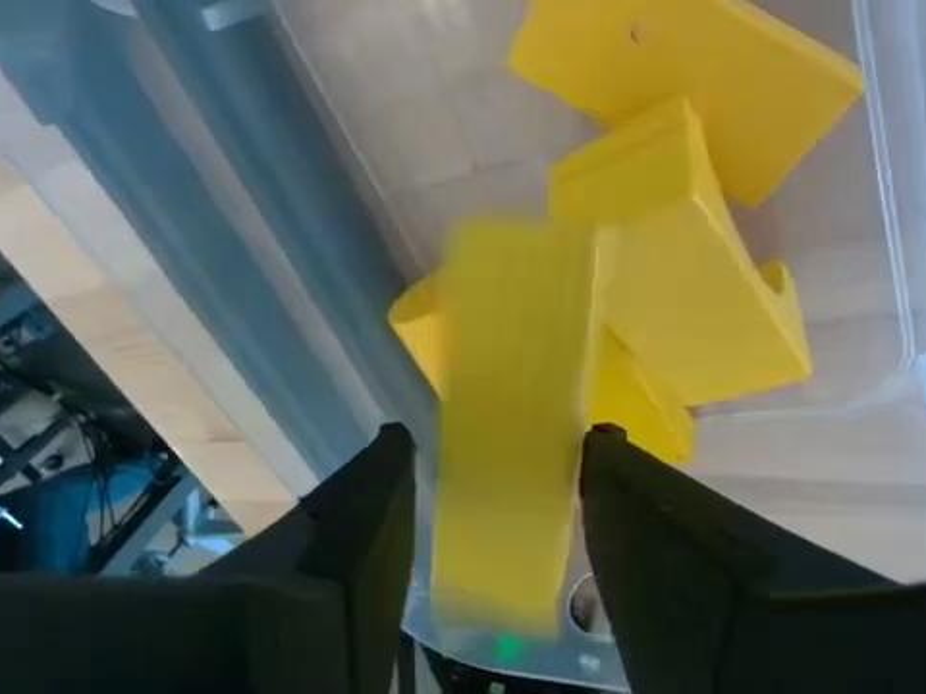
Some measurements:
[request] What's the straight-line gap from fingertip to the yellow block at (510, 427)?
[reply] I estimate 1.0 centimeters.
